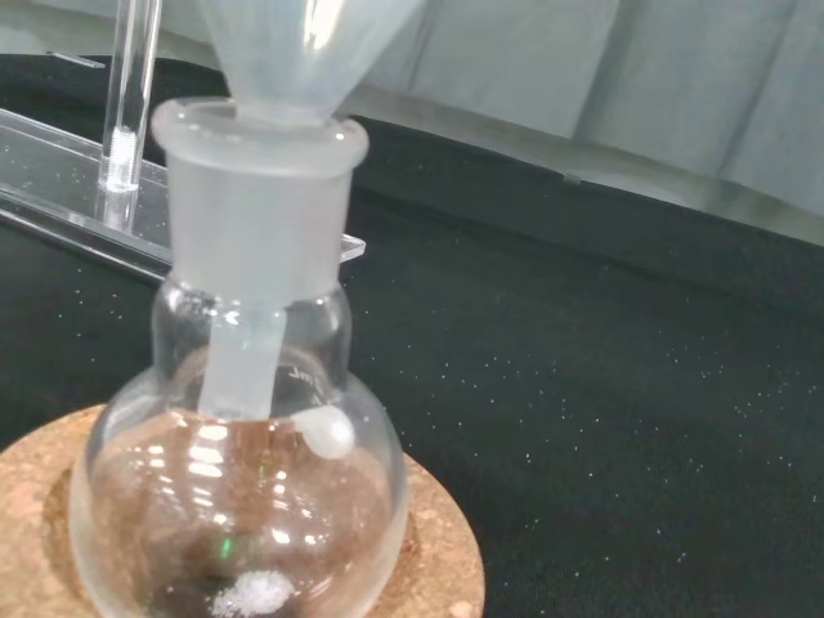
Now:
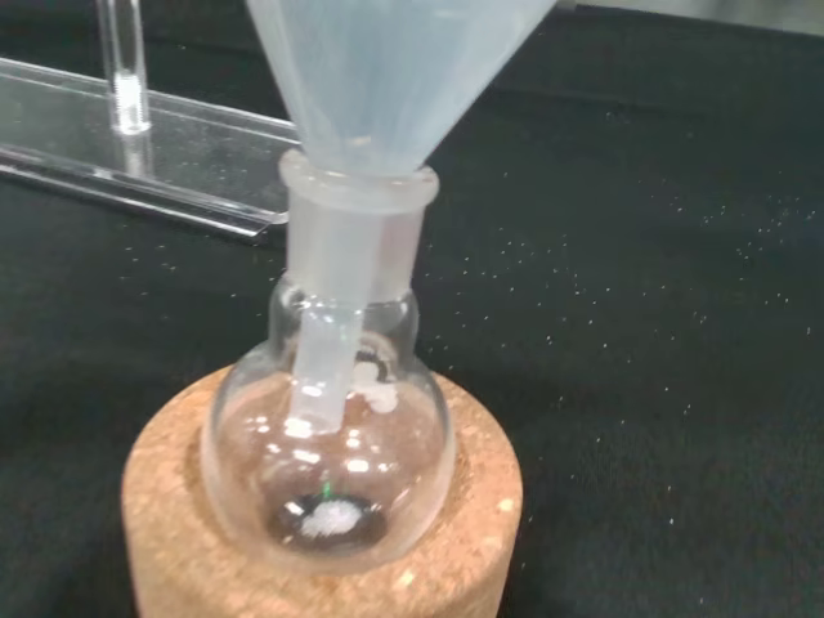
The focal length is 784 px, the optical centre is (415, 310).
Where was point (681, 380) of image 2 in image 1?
[675, 526]
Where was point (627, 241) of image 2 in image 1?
[621, 379]
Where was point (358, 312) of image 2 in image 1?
moved
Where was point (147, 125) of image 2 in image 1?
[135, 187]
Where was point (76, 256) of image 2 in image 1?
[17, 288]
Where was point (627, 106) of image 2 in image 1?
[626, 264]
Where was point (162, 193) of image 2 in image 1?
[134, 247]
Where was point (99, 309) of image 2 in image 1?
[24, 341]
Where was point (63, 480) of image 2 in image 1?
out of view
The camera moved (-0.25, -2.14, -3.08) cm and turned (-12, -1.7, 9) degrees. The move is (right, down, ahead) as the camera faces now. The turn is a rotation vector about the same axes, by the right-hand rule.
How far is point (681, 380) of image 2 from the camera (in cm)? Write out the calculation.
Same point in image 1: (675, 526)
Lens distortion: small
Without the rotation = (675, 526) rotated by (12, 1.7, -9) degrees = (710, 315)
Disparity in y = 315 - 380 = -65 px
Pixels from centre = 315 - 310 = 5 px
Depth = (focal length * move down - pixels from centre * move ahead) / disparity = (784 * (-2.14) - 5 * (-3.08)) / (-65) = (-1677.76 - (-15.4)) / (-65) = -1662.36 / (-65) = 25.6 cm
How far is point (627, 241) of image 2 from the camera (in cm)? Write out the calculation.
Same point in image 1: (621, 379)
Lens distortion: small
Without the rotation = (621, 379) rotated by (12, 1.7, -9) degrees = (643, 179)
Disparity in y = 179 - 241 = -62 px
Pixels from centre = 179 - 310 = -131 px
Depth = (focal length * move down - pixels from centre * move ahead) / disparity = (784 * (-2.14) - (-131) * (-3.08)) / (-62) = (-1677.76 - 403.48) / (-62) = -2081.24 / (-62) = 33.6 cm
